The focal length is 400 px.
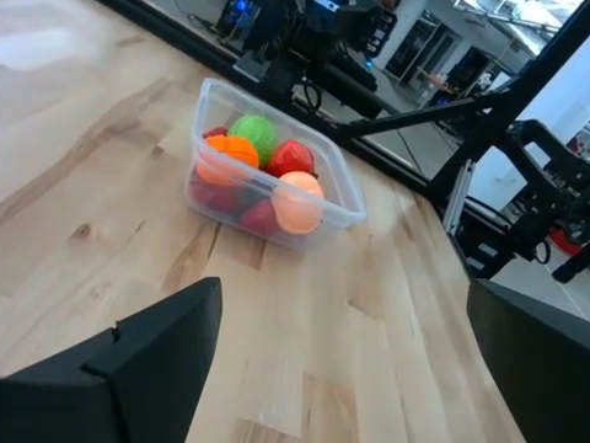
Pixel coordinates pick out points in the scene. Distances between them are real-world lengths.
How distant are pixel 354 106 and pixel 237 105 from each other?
12.52 inches

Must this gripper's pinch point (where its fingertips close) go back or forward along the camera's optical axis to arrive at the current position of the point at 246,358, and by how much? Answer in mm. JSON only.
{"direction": "forward", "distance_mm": 137}

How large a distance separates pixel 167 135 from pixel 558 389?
37.1 centimetres

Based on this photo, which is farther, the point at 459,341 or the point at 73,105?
the point at 459,341

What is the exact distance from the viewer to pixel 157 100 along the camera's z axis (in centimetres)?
42.2

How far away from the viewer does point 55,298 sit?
0.693 ft

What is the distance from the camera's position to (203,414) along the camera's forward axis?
20.7 centimetres

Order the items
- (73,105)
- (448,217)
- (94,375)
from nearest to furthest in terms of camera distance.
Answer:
(94,375) → (73,105) → (448,217)

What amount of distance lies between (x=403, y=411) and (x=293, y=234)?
0.164 meters

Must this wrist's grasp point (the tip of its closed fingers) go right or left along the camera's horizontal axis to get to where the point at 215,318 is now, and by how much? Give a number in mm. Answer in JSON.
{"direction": "left", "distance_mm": 34}

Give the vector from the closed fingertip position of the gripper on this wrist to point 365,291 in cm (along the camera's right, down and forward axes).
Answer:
(5.2, 4.5, 26.4)

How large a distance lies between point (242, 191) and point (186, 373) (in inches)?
9.39

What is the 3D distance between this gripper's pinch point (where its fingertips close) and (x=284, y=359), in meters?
0.170

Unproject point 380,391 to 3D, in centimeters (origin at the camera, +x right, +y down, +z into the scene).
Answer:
(6.3, 12.5, 28.7)

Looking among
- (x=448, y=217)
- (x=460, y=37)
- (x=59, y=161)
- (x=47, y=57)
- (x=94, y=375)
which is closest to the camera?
(x=94, y=375)

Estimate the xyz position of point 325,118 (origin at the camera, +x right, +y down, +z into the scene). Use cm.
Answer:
(5.2, -17.6, 68.4)

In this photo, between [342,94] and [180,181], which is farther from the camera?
[342,94]

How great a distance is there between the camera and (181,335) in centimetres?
8.1

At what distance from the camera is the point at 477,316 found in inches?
3.95

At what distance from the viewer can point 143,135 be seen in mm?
362

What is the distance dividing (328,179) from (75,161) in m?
0.236

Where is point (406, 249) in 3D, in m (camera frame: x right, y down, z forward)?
(0.136, 0.034, 0.479)

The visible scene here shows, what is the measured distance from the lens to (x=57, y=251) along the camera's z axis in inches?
9.15

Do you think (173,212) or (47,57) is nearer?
(173,212)

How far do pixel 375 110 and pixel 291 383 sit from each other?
0.564m

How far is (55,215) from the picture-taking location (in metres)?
0.250

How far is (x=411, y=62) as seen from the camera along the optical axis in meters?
4.039
